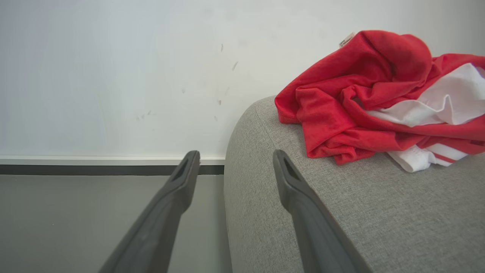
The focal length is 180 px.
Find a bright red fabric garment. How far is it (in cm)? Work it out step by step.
Position in the image: (377, 73)
Edge pixels: (376, 30), (385, 151)
Apparent size = √((385 − 376)² + (151 − 30)²) = 121 px
True size ≈ 9.9 cm
Distance from the camera = focal length × true size ÷ apparent size = 180 × 9.9 ÷ 121 = 14.7 cm
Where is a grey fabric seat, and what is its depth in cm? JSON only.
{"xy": [410, 215], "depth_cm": 12.5}
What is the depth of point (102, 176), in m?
0.528
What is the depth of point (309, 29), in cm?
40.4
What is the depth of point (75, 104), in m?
0.413
